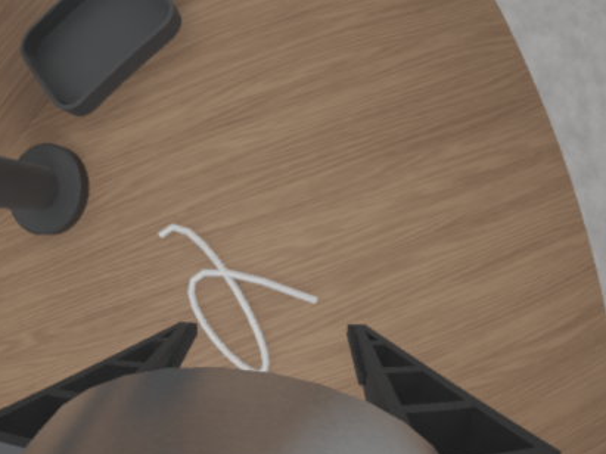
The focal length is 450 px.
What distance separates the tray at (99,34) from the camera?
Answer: around 15.5 in
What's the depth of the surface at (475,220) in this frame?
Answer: around 15.6 in
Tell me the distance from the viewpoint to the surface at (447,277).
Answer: around 15.6 in
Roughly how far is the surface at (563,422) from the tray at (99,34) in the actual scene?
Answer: around 25.0 in
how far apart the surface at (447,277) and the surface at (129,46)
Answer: around 14.9 in
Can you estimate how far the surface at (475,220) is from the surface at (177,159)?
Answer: around 11.1 in
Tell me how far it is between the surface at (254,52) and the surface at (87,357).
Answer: around 13.3 in
